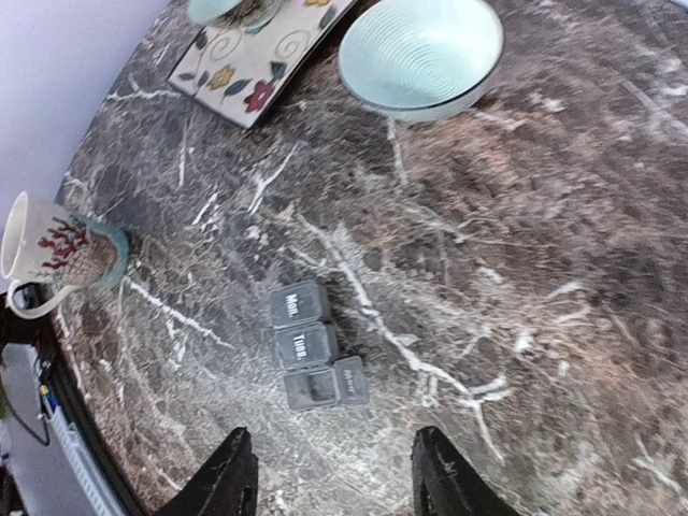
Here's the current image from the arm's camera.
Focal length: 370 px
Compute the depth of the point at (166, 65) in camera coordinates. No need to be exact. 45 centimeters.
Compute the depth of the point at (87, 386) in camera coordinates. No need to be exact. 39 centimeters.
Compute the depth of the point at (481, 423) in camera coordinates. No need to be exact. 20 centimeters.
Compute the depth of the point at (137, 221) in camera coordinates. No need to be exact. 39 centimeters.
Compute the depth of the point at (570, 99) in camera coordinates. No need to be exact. 21 centimeters.
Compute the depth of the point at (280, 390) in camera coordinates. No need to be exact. 27 centimeters.
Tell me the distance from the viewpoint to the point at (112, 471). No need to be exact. Somewhere near 35 centimeters.
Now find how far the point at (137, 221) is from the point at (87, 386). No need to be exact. approx 23 centimeters
